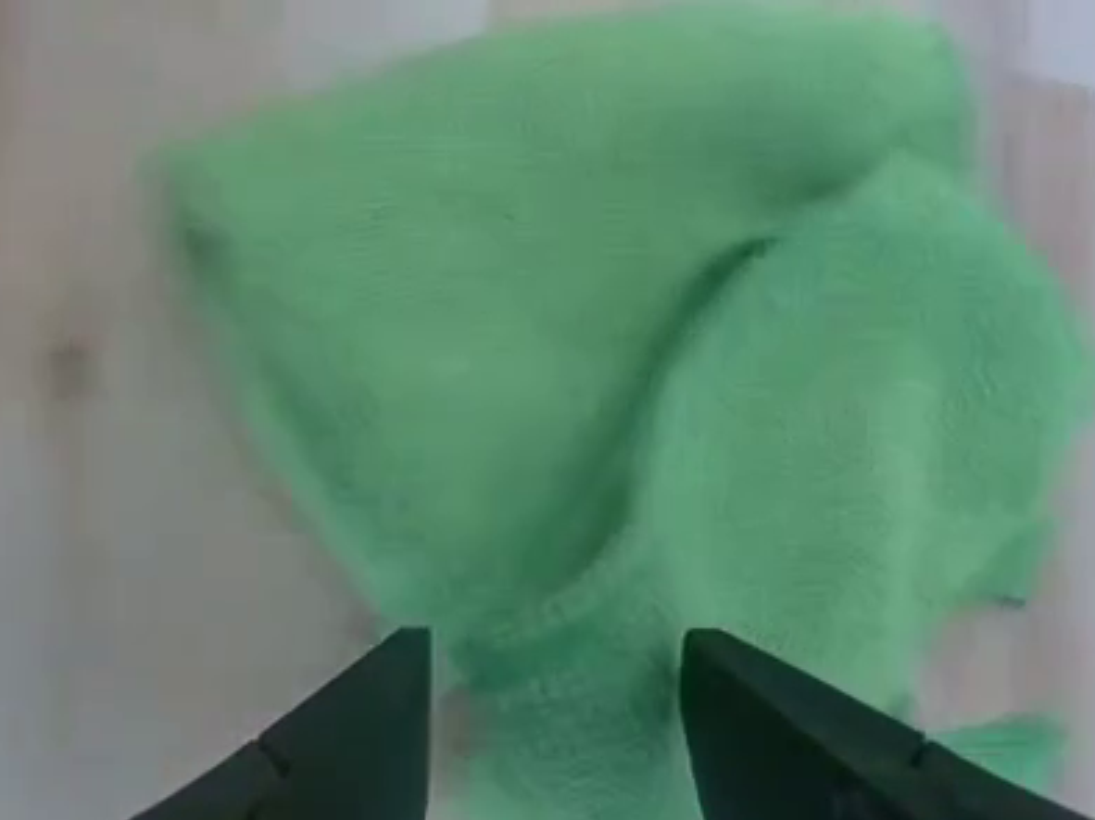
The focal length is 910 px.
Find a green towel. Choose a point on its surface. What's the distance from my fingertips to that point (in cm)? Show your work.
Where the fingertips would meet: at (561, 658), depth ≈ 10.9 cm
Green towel: at (657, 357), depth ≈ 16.1 cm
Forward = object depth - fingertip depth = 16.1 - 10.9 = 5.2 cm
Right of the fingertips ≈ 2.2 cm
Down from the fingertips ≈ -4.5 cm
Straight-line distance = √(forward² + right² + down²) = √(5.2² + 2.2² + (-4.5)²) = 7.2 cm
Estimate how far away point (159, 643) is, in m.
0.165
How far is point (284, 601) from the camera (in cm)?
17.1
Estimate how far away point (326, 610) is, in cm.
17.3
